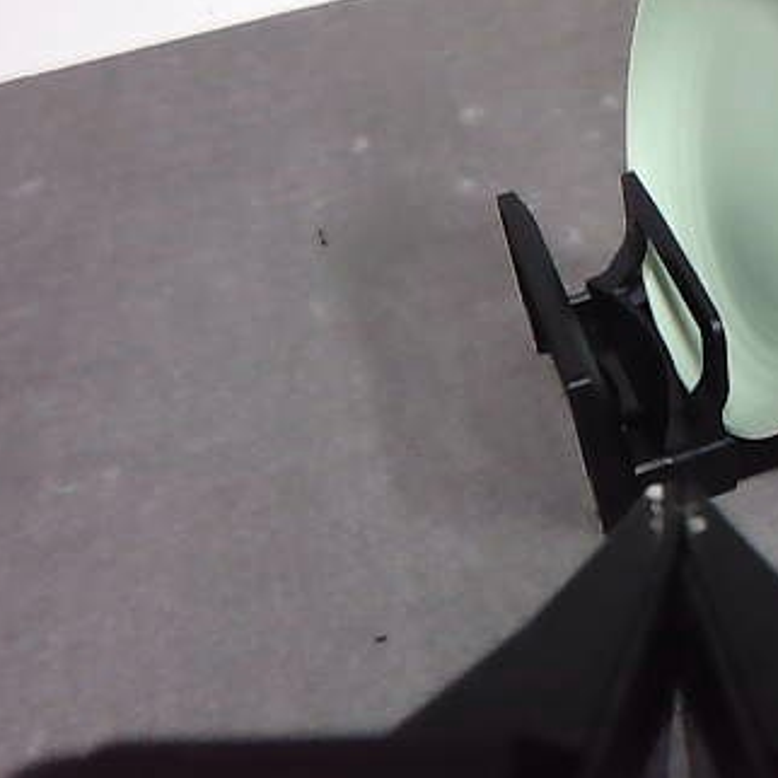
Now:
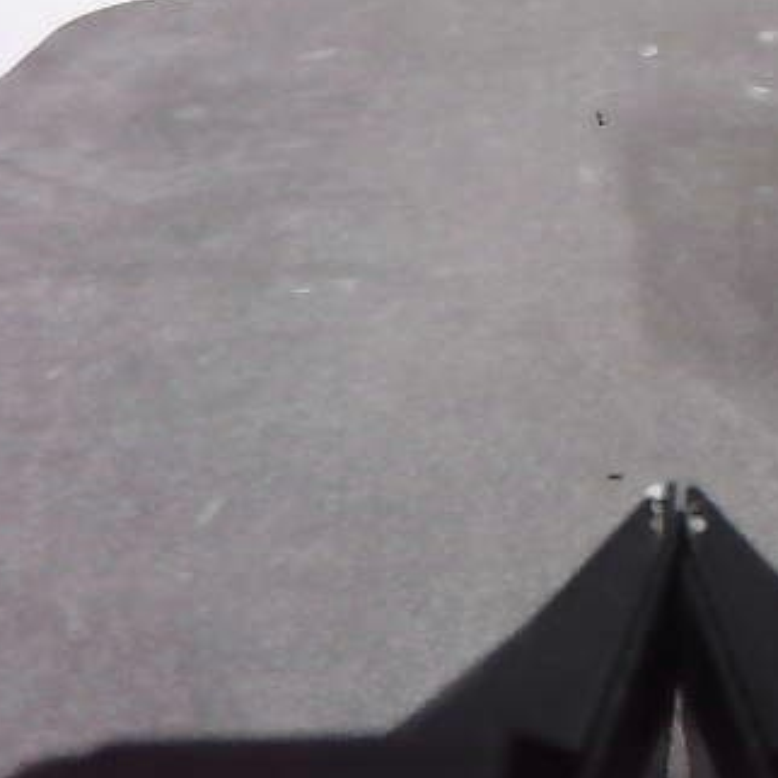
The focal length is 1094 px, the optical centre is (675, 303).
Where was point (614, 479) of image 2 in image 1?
[382, 641]
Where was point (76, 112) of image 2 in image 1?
out of view
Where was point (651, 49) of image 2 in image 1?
[361, 143]
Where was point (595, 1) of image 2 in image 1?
[300, 84]
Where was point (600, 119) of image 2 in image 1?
[322, 238]
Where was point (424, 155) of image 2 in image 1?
[159, 307]
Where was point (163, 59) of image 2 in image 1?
out of view
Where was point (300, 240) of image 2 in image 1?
[56, 429]
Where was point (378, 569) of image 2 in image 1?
hidden
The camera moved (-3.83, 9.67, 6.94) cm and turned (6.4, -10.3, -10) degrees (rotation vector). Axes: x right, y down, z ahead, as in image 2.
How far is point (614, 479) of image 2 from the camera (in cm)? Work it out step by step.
Match in image 1: (382, 641)
Lens distortion: small
Without the rotation = (382, 641) rotated by (-6.4, 10.3, 10) degrees = (513, 725)
Disparity in y = 725 - 479 = 246 px
Pixels from centre = 725 - 303 = 422 px
Depth = (focal length * move down - pixels from centre * move ahead) / disparity = (1094 * 9.67 - 422 * 6.94) / 246 = (10578.98 - 2928.68) / 246 = 7650.3 / 246 = 31.1 cm
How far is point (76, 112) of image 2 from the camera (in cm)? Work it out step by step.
Match in image 1: out of view, so can't triangulate
Estimated depth ~ 58.3 cm
